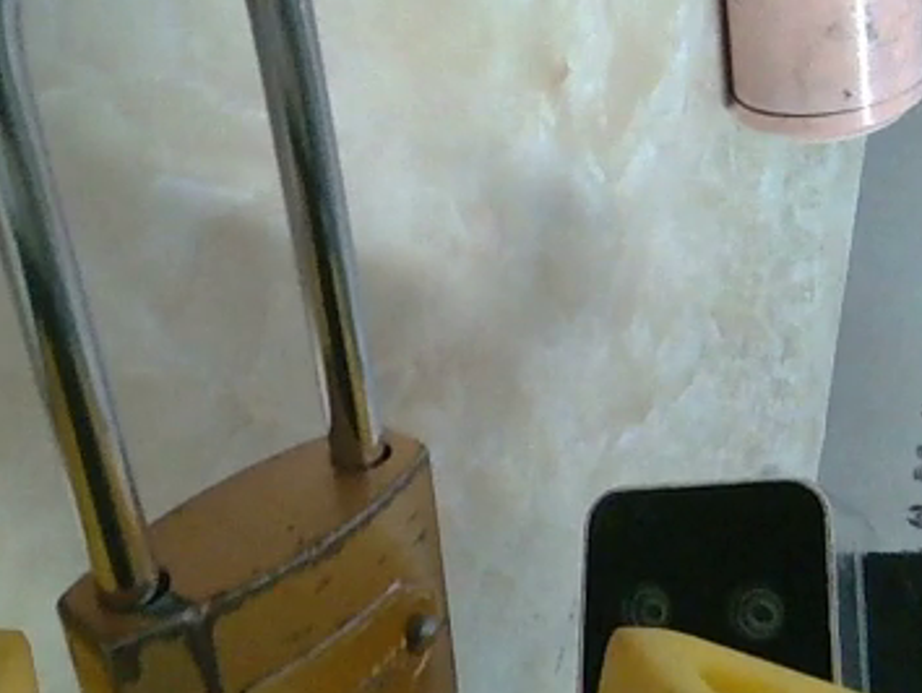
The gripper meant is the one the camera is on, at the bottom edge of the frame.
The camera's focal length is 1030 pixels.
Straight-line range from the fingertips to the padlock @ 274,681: 1.9 cm.
